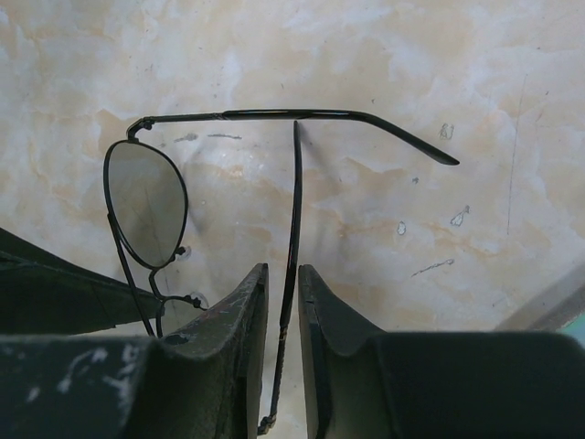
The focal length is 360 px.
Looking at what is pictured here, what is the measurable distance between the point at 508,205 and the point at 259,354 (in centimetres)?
12.1

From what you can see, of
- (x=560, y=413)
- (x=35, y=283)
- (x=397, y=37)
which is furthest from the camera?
(x=397, y=37)

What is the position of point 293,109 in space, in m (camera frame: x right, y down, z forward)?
(0.001, -0.056, 0.178)

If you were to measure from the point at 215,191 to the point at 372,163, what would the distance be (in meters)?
0.082

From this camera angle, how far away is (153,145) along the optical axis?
0.200 m

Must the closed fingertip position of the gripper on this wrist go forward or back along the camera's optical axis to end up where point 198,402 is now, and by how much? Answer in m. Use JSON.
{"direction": "back", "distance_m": 0.099}

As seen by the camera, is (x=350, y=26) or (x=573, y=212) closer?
(x=573, y=212)

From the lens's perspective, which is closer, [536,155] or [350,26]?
[536,155]

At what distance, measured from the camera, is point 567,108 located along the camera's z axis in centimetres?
14.6

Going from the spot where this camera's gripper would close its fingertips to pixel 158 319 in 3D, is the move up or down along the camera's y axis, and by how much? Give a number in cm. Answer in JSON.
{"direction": "down", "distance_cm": 3.0}

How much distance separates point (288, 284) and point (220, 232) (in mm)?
46

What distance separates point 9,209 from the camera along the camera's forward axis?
230 millimetres

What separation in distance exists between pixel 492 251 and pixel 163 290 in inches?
6.52

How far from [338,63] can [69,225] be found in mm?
182

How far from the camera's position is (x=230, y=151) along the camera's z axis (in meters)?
0.187

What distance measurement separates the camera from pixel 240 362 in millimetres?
70

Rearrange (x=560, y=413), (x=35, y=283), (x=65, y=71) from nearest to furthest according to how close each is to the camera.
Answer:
(x=560, y=413) → (x=35, y=283) → (x=65, y=71)

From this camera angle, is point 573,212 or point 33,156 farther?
point 33,156

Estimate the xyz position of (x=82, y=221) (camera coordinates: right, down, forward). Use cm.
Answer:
(-12.6, 0.0, 21.3)

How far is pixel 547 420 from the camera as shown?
0.030 m

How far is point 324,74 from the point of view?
0.571 ft

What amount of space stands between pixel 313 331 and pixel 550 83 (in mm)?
148

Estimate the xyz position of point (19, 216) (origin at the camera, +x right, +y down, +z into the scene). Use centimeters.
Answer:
(-17.5, -0.4, 22.7)

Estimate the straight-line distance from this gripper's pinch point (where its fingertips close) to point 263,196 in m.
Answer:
0.048

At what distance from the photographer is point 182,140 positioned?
0.195 meters

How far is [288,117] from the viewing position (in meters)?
0.179

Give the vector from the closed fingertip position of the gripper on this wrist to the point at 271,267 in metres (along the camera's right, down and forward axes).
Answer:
(-0.007, 0.002, 0.032)
